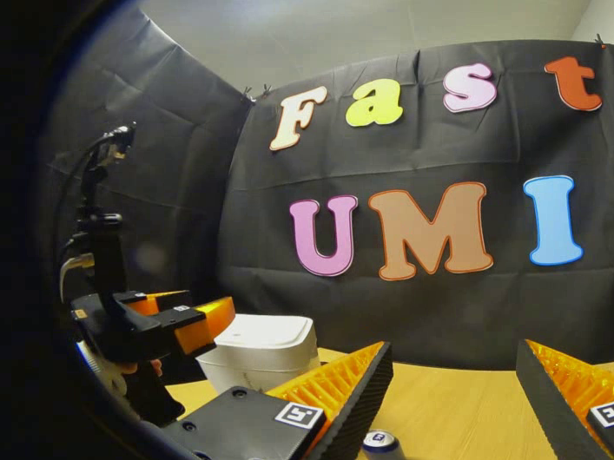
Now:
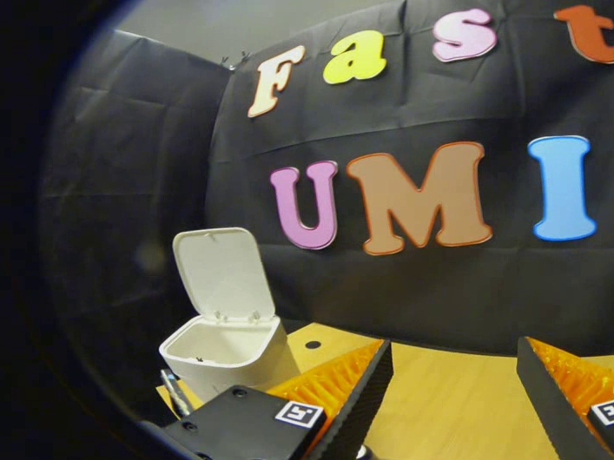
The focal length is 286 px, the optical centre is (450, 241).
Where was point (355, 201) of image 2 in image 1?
[373, 232]
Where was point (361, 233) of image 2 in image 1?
[377, 261]
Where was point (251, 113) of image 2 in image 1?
[273, 146]
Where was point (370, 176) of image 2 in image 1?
[388, 210]
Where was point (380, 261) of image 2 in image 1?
[393, 287]
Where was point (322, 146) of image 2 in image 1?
[343, 182]
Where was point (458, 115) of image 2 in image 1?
[464, 159]
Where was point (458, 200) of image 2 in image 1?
[465, 232]
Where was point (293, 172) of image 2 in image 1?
[313, 204]
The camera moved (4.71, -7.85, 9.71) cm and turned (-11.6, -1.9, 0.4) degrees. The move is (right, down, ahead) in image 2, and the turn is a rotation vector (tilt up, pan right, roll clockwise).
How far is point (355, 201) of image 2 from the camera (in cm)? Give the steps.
In image 1: (373, 232)
Lens distortion: too large to triangulate
Depth by eye: about 74.0 cm
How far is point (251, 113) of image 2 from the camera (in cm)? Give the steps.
In image 1: (273, 146)
Lens distortion: too large to triangulate
Depth by eye: about 83.7 cm
